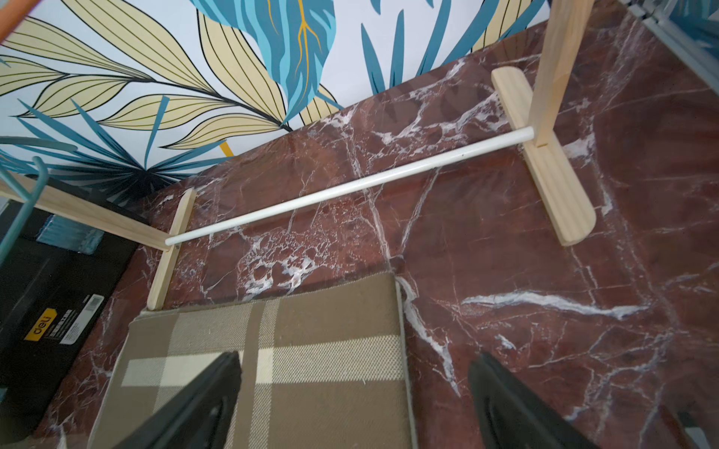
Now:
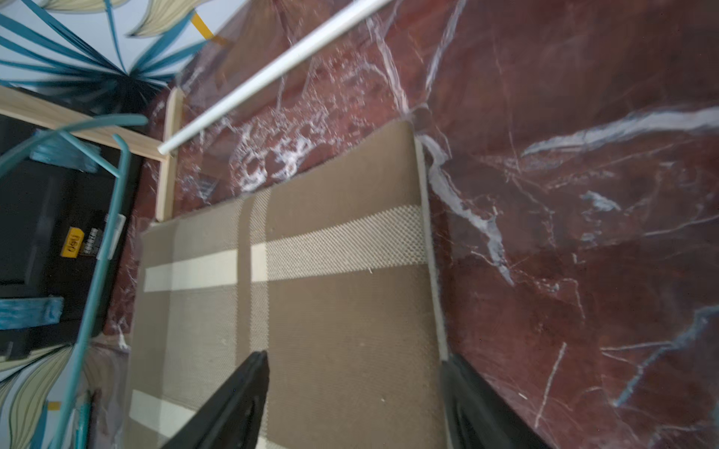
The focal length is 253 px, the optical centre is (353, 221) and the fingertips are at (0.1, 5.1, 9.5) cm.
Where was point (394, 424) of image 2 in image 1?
out of view
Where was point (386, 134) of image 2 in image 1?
[377, 279]
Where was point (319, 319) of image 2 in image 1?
[319, 422]
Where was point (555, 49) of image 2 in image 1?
[476, 241]
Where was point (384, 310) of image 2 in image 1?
[374, 415]
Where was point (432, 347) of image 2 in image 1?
[408, 445]
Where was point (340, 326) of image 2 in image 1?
[338, 428]
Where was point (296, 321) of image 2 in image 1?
[297, 423]
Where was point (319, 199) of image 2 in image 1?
[324, 317]
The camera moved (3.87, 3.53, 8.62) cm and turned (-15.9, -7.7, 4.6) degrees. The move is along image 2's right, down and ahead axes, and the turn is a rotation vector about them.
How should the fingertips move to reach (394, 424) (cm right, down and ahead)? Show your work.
Same point in image 1: out of view, so can't triangulate
Depth by eye ≈ 14.4 cm
Right of the camera ≈ 2.4 cm
Down from the camera ≈ 10.8 cm
Offset = (right, down, depth) - fingertips = (2.4, 10.8, 14.4) - (0.1, 5.1, 9.5) = (2.3, 5.7, 4.9) cm
Is that point where the fingertips would close? no
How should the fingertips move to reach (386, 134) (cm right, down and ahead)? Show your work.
Same point in image 1: (377, 279)
Lens distortion: small, but non-square pixels can throw off triangulation
Depth by eye ≈ 16.9 cm
Right of the camera ≈ 2.2 cm
Down from the camera ≈ -5.4 cm
Offset = (right, down, depth) - fingertips = (2.2, -5.4, 16.9) - (0.1, 5.1, 9.5) = (2.1, -10.5, 7.4) cm
Is that point where the fingertips would close? no
